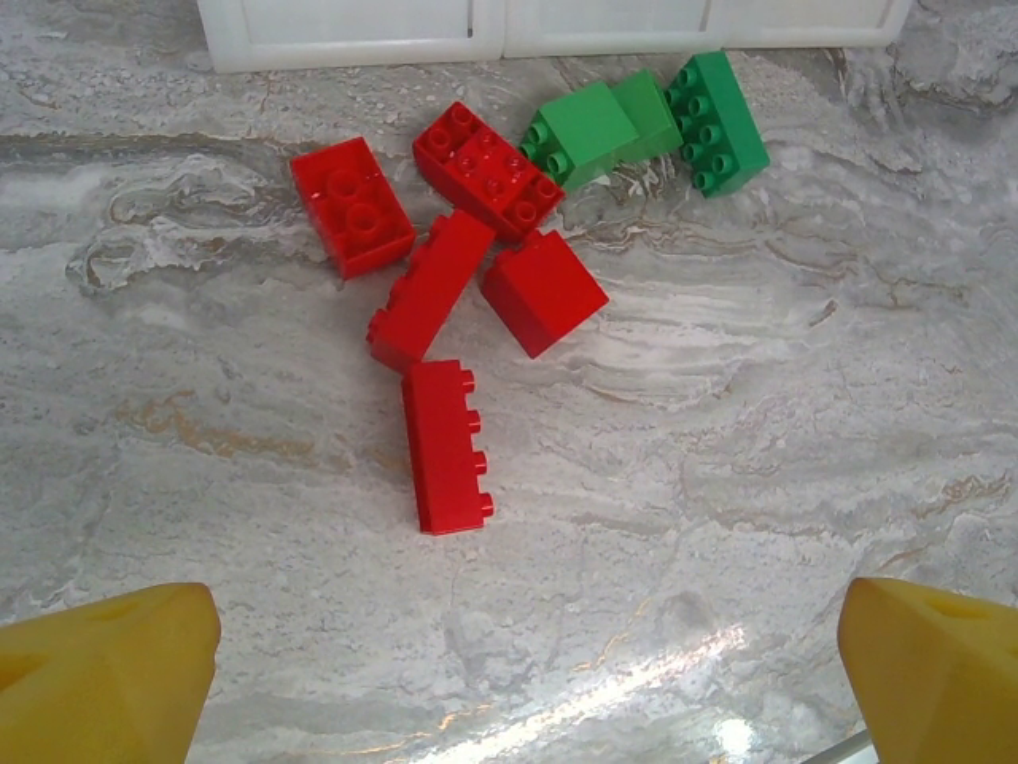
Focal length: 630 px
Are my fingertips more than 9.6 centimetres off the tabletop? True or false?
True

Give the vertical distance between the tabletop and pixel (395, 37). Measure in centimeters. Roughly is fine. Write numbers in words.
Three centimetres

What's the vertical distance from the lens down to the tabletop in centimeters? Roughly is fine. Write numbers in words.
Twenty-six centimetres

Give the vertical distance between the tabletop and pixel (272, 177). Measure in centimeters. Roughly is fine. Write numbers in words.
Zero centimetres

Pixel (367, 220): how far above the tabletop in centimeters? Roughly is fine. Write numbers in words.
Two centimetres

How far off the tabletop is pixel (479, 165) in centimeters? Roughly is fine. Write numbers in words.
Two centimetres

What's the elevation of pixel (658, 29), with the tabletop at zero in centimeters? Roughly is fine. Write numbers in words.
Three centimetres

